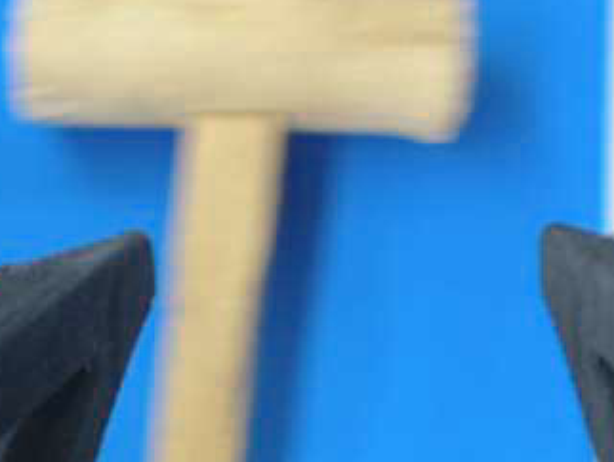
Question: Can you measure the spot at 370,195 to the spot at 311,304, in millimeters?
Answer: 35

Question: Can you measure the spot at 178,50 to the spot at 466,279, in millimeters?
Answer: 95

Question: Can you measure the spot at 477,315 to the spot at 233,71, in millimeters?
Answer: 88

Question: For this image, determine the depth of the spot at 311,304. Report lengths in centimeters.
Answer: 31.9

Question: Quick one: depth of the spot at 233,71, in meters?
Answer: 0.317

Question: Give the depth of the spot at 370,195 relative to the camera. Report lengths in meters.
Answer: 0.333

